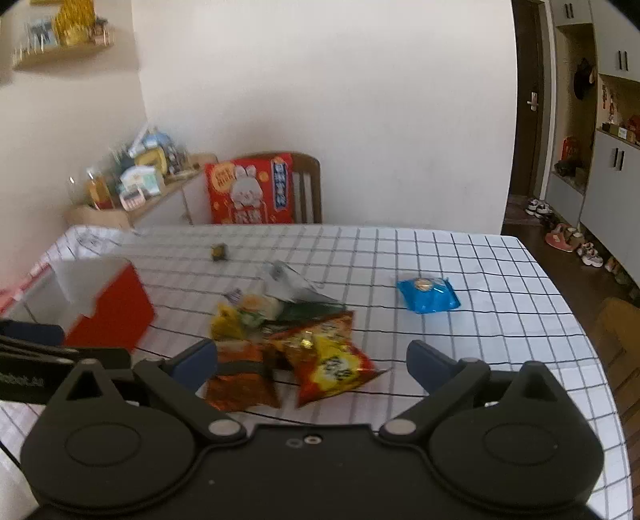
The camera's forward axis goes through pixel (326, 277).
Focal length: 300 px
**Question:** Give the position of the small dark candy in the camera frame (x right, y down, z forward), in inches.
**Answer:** [-7.3, -1.7, 21.7]

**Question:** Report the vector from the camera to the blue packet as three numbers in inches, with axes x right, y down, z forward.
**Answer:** [6.5, 1.2, 16.4]

